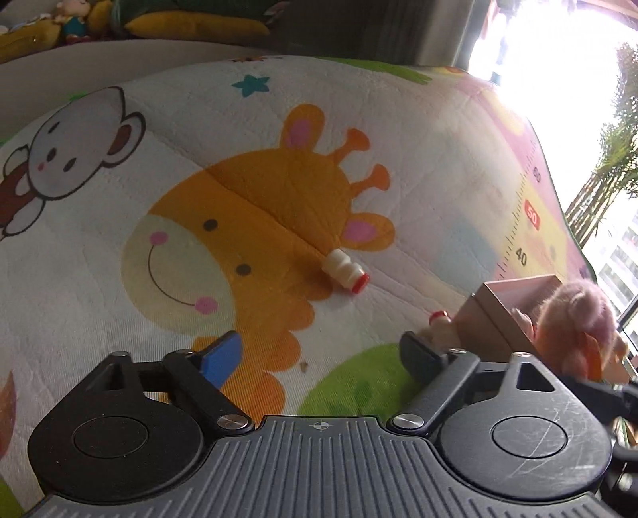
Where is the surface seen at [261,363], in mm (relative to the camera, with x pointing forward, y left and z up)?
(195, 41, -70)

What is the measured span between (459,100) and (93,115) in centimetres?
52.3

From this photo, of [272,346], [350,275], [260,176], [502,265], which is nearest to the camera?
[272,346]

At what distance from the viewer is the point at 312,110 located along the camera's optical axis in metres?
0.308

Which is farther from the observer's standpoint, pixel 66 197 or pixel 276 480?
pixel 66 197

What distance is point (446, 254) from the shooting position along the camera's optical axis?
0.346 metres

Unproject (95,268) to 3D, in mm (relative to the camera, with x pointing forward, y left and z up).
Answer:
(210, 199, -6)

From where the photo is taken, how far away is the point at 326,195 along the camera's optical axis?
0.308 meters

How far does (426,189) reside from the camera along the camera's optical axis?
0.338m

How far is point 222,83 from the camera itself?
0.299 m

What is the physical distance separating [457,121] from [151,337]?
443mm

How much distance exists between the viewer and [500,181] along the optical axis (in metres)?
0.394

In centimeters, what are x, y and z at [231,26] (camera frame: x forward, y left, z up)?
(61.8, 25.0, 66.6)

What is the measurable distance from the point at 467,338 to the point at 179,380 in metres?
0.250

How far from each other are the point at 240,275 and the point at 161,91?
0.845 ft

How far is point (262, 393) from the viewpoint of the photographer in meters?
0.176

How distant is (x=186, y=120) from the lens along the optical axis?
0.937ft

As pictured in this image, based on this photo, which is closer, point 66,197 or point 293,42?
point 66,197

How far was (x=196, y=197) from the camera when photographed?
0.285 metres

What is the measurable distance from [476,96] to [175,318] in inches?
20.81

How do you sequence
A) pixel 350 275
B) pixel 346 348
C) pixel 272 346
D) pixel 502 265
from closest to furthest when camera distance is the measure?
pixel 272 346
pixel 346 348
pixel 350 275
pixel 502 265

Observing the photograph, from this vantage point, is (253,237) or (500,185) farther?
(500,185)

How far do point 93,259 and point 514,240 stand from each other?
53.9cm
